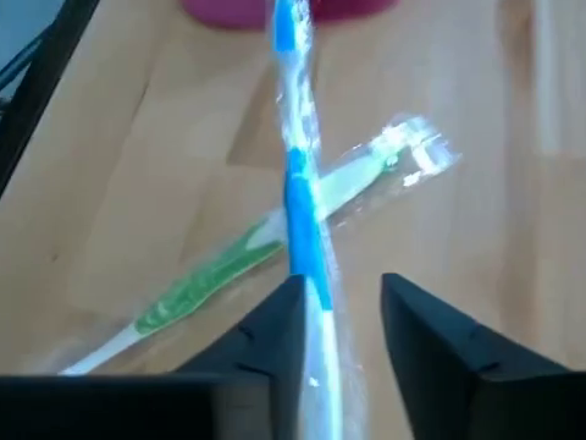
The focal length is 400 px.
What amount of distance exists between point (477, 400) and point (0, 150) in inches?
8.88

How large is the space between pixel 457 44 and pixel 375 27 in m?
0.039

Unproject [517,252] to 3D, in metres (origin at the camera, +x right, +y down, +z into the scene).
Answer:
(0.081, 0.012, 0.138)

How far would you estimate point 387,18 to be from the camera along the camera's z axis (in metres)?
0.187

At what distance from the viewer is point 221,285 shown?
150 millimetres

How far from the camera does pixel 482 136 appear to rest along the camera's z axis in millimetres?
157

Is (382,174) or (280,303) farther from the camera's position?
(382,174)

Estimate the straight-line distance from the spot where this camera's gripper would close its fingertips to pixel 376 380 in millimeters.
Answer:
44

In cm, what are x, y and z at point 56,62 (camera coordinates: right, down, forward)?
(-12.4, -8.3, 21.2)

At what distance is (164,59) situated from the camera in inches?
7.93

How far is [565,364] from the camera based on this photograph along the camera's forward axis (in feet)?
0.403

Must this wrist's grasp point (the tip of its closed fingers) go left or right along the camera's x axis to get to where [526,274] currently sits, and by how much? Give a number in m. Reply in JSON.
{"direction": "right", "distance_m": 0.067}

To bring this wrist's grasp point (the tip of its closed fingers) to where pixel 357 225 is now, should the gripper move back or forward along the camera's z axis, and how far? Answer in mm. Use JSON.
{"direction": "forward", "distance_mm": 44}

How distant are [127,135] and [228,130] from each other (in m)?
0.049

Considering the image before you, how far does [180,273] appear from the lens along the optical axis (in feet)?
0.516

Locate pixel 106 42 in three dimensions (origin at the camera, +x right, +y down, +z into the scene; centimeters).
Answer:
(-9.9, -9.5, 21.3)

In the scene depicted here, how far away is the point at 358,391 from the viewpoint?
0.430ft

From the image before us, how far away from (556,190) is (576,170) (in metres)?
0.012

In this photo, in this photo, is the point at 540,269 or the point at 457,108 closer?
the point at 540,269

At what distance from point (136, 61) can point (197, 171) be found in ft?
0.255

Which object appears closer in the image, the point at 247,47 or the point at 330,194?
the point at 330,194

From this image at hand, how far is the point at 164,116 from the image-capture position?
18.7cm

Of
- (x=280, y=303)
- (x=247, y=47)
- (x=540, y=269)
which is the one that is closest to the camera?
(x=280, y=303)

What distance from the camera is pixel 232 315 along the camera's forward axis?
14.8 centimetres

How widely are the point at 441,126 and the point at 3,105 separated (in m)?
0.214

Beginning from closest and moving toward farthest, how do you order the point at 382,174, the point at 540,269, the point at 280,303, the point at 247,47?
the point at 280,303
the point at 540,269
the point at 382,174
the point at 247,47

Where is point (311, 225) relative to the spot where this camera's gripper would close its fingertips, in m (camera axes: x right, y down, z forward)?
(-0.009, -0.016, 0.028)
